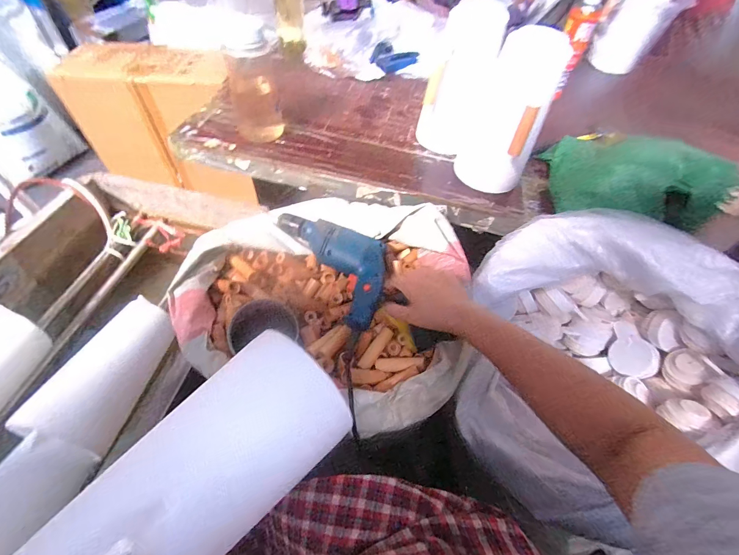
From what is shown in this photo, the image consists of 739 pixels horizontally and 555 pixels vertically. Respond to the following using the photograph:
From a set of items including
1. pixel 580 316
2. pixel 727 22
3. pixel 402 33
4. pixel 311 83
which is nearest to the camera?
pixel 580 316

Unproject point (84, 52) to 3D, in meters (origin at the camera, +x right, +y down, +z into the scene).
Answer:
(-0.679, -0.535, 0.830)

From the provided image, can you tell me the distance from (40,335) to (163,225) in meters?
0.325

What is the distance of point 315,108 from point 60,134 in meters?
1.229

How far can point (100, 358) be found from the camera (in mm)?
525

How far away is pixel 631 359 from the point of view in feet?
2.087

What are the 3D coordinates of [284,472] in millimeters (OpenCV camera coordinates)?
(-73, 166, 297)

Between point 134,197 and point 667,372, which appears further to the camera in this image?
point 134,197

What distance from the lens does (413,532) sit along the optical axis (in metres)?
0.379

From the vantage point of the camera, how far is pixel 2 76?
1.208 meters

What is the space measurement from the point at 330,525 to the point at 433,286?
0.977ft

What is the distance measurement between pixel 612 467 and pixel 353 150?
2.072ft

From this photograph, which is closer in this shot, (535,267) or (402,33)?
(535,267)

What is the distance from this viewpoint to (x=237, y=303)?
1.852ft

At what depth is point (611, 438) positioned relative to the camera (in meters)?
0.330

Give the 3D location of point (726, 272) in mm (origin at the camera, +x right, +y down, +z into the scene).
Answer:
(498, -7, 486)

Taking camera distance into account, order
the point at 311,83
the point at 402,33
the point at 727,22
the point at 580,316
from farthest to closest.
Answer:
the point at 727,22
the point at 402,33
the point at 311,83
the point at 580,316

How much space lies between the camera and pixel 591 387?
34.9 cm

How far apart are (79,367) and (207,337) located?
189 millimetres

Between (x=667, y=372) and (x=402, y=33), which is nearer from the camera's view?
(x=667, y=372)

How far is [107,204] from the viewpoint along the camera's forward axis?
0.816 m

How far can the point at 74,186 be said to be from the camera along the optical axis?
28.78 inches

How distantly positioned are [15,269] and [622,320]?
1.152m
